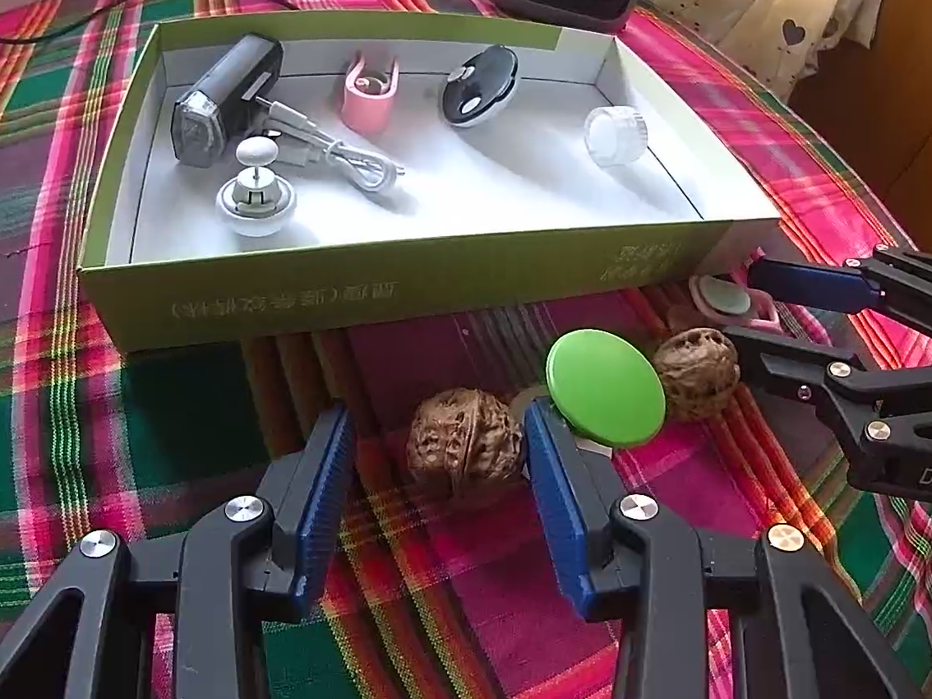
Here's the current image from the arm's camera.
Fingers open to 0.06 metres. Is the brown wrinkly walnut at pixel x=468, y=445 narrow enough for them? Reply YES or NO.
=> YES.
In the picture, does the path from the green box at pixel x=504, y=211 to the brown wrinkly walnut go down or up?
=> Down.
If someone dragged the green box at pixel x=504, y=211 to the brown wrinkly walnut, would that drag bring the object closer to the camera or farther from it?
=> Closer.
